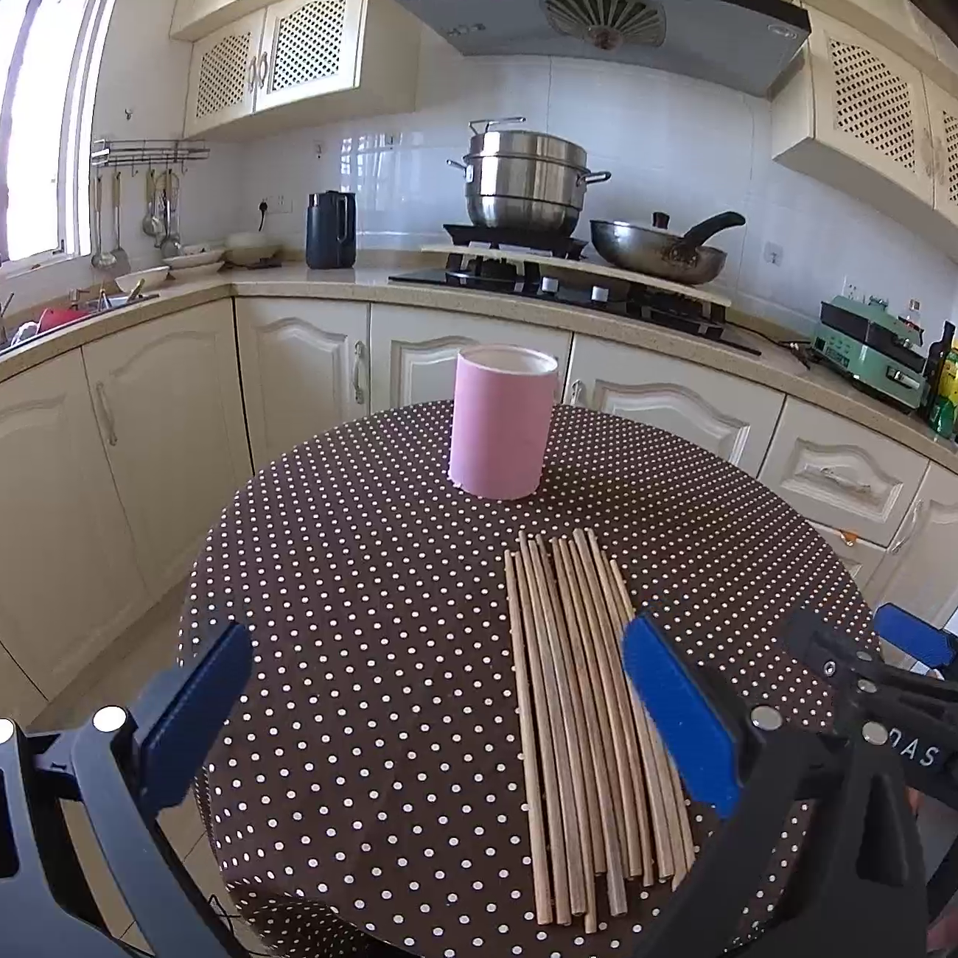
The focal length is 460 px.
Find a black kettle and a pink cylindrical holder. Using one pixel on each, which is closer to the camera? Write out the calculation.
Black kettle: pixel (331, 224), depth ≈ 106.3 cm
Pink cylindrical holder: pixel (503, 384), depth ≈ 32.2 cm
Compare the depths: 32.2 < 106.3
Closer to the camera: pink cylindrical holder
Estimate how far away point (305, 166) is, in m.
1.293
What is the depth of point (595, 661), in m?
0.236
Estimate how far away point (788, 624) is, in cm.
25.7
